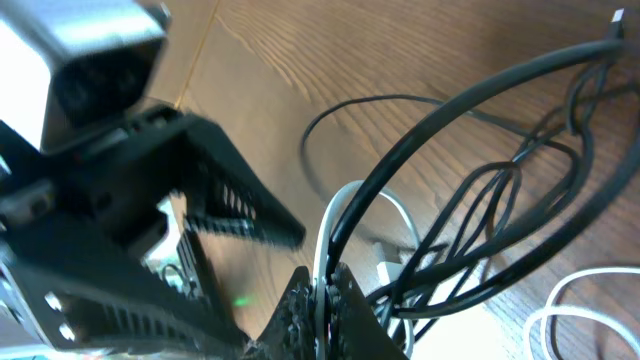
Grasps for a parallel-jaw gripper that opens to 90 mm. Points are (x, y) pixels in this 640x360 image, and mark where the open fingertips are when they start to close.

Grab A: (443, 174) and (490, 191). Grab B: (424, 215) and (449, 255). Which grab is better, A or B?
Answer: B

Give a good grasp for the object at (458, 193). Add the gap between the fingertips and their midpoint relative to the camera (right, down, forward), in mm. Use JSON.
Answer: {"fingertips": [[433, 195], [477, 217]], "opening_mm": 46, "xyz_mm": [125, 25, 295]}

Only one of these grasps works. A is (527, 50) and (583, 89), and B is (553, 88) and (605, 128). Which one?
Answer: A

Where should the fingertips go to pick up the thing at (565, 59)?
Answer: [[543, 42], [588, 78]]

